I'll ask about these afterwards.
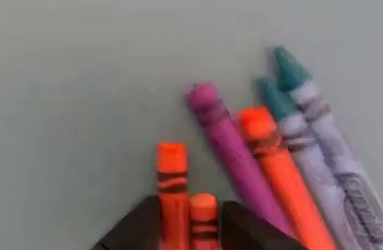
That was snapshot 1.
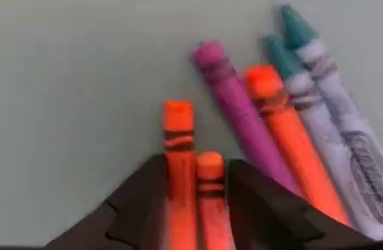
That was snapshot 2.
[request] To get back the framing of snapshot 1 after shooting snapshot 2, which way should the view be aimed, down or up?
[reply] up
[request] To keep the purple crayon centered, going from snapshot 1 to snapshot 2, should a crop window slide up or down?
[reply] up
